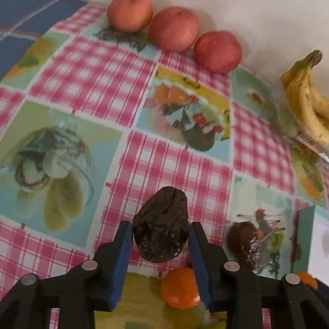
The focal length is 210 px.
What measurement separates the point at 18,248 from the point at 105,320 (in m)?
0.091

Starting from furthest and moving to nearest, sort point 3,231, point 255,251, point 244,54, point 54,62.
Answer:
point 244,54 → point 54,62 → point 255,251 → point 3,231

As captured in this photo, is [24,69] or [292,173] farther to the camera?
[292,173]

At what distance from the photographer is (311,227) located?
21.1cm

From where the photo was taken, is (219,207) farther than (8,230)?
Yes

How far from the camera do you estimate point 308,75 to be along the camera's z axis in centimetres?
24.2

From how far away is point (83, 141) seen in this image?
0.181 meters

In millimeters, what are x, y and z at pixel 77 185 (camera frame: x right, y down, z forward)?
(-74, 18, 164)

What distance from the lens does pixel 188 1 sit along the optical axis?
0.924ft

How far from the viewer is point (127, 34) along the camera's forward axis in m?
0.271

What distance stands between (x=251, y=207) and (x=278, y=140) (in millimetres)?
142

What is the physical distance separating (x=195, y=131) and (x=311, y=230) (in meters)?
0.199

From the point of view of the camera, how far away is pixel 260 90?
0.348 metres

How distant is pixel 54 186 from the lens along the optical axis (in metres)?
0.156

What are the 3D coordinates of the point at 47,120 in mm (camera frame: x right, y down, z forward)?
(-113, -44, 175)

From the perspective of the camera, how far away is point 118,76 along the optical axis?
223mm

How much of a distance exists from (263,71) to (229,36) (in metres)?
0.146
